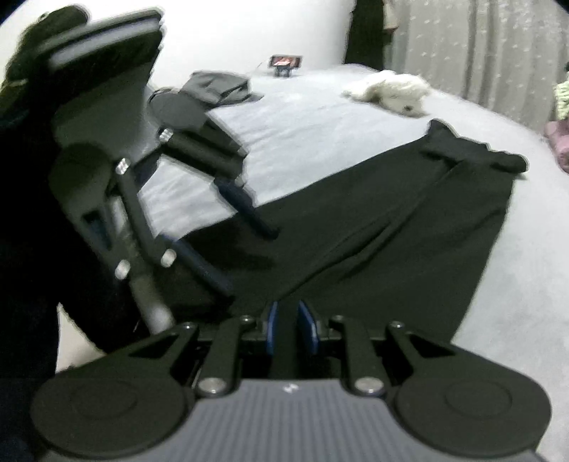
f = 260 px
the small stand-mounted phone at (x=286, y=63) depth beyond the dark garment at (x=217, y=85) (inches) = 19.7
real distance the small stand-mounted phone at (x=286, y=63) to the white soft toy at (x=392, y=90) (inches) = 31.5
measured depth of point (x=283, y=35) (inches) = 67.1
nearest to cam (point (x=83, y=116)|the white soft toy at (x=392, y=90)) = point (x=83, y=116)
